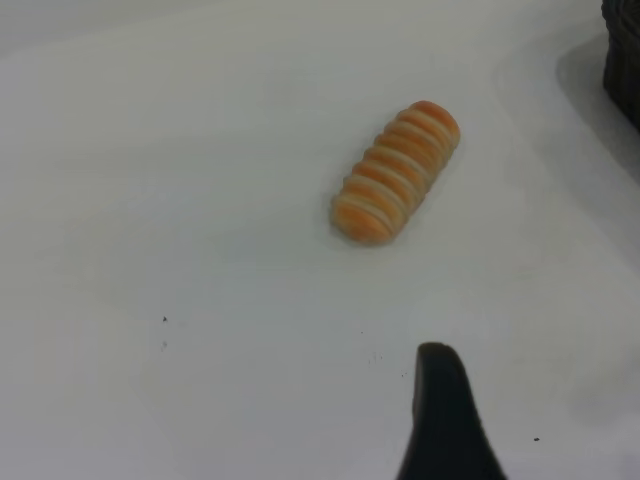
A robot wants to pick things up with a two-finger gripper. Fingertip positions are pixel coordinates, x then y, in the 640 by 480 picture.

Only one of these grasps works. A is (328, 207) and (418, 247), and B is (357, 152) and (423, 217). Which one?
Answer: B

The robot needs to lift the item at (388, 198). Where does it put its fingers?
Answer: [[355, 153], [438, 201]]

